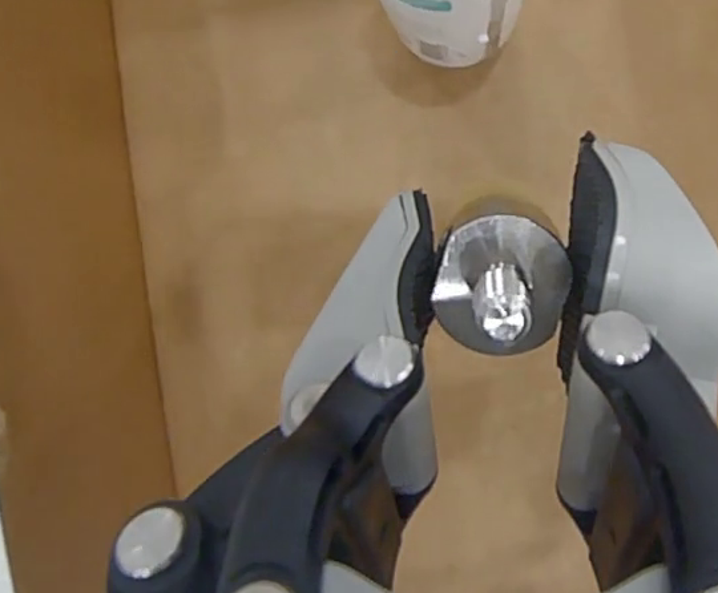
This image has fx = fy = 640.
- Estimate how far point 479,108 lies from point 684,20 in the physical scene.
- About 7.1 cm.
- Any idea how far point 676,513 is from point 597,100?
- About 14.8 cm.
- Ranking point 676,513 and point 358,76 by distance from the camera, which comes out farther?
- Point 358,76.
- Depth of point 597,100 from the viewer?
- About 18.2 cm.
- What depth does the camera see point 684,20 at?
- About 17.2 cm.
